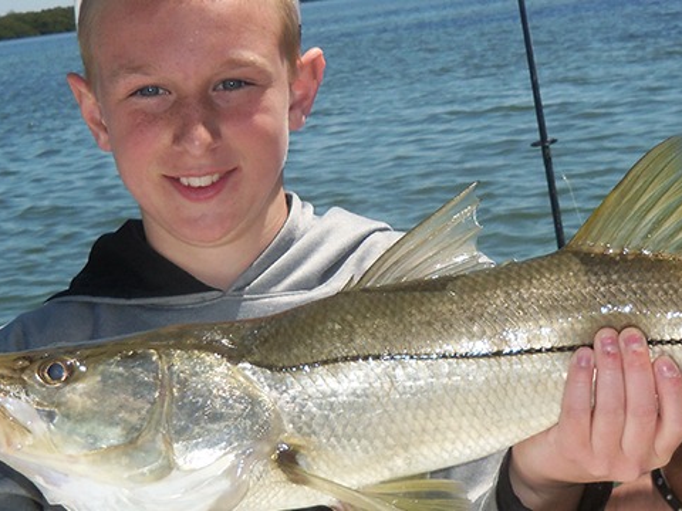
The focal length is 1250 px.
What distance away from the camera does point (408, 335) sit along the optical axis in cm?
195

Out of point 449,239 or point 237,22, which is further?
point 237,22

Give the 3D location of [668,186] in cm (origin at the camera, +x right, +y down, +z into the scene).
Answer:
(53, -11, 199)

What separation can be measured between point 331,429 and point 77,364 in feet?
1.32

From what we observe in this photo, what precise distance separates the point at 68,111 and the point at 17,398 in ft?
73.6

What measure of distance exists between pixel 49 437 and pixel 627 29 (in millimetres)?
23798

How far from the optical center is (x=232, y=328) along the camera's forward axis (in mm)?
2011

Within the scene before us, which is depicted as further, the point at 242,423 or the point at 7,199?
the point at 7,199

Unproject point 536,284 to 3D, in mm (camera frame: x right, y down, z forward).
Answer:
(309, 46, 1960)

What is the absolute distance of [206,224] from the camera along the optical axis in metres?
2.57

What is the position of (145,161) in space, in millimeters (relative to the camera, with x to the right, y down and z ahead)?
(-388, -189, 2534)

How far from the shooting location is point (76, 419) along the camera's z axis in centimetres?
192

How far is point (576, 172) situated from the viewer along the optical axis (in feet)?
36.6

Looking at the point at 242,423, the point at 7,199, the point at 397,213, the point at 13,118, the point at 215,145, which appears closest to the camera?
the point at 242,423

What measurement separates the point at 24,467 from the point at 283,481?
0.39m

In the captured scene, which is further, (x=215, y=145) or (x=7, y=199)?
(x=7, y=199)

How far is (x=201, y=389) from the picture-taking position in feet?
6.35

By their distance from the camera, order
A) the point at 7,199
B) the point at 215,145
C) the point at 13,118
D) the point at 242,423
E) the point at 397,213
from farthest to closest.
1. the point at 13,118
2. the point at 7,199
3. the point at 397,213
4. the point at 215,145
5. the point at 242,423

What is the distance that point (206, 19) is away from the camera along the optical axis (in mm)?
2514

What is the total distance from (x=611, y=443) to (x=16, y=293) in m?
8.93

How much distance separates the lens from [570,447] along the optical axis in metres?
1.98

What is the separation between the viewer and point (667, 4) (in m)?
31.3

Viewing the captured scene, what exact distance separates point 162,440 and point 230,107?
0.84 metres
